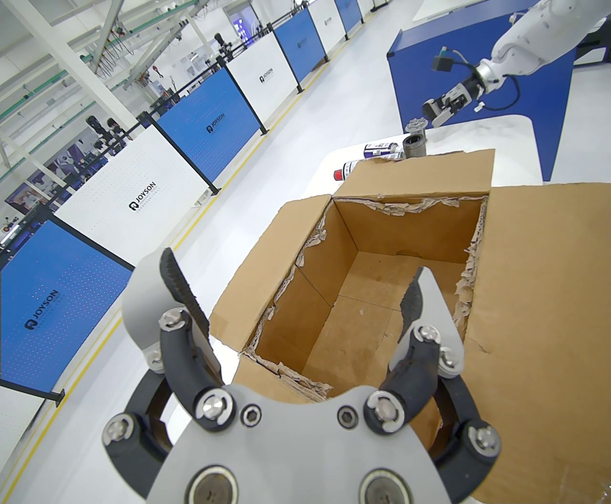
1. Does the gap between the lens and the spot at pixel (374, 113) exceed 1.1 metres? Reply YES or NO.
YES
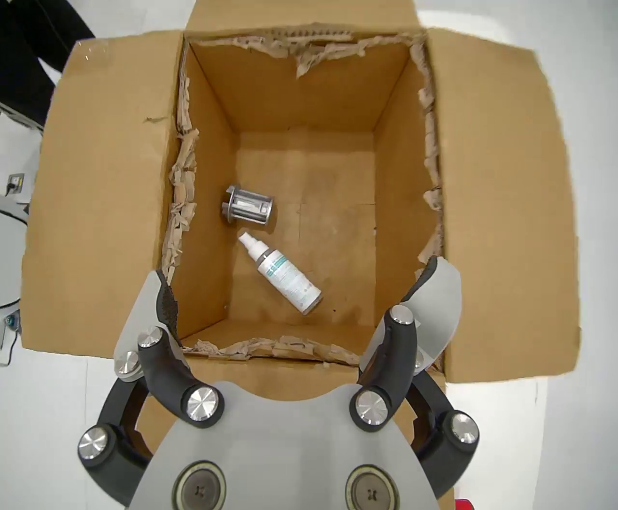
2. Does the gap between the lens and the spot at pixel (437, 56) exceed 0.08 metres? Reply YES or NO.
YES
